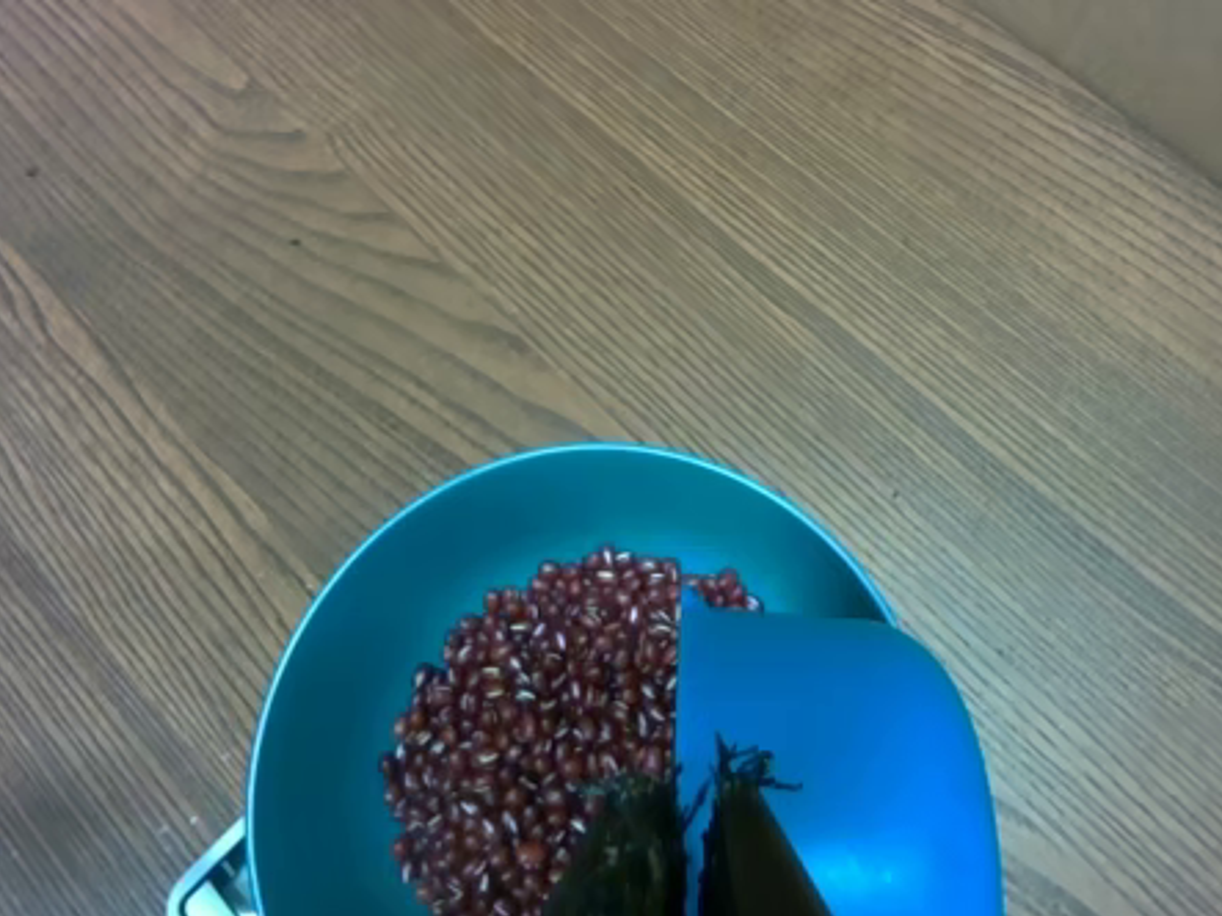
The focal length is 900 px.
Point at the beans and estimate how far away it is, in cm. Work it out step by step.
Location: (533, 702)
Edges: (409, 881), (674, 560)
Span in pixels = √((674 − 409)² + (881 − 560)²) = 416 px
True span ≈ 12.0 cm
Depth = focal length × true span ÷ span in pixels = 900 × 12.0 ÷ 416 = 26.0 cm
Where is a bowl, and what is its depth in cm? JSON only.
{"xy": [357, 635], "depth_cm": 24.3}
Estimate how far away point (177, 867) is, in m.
0.305
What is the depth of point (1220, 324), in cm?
35.6
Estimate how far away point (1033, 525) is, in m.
0.334
